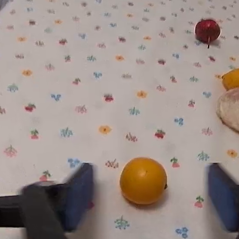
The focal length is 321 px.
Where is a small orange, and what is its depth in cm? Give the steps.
Position in the image: (142, 180)
Edges: (119, 182), (167, 182)
Apparent span = 167 - 119 = 48 px
True span: about 2.5 cm
Distance = focal length * true span / apparent span = 321 * 2.5 / 48 = 16.7 cm
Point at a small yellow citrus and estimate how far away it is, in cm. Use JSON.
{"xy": [238, 80], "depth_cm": 26.3}
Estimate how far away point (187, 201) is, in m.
0.179
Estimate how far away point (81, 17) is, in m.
0.315
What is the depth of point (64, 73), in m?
0.241
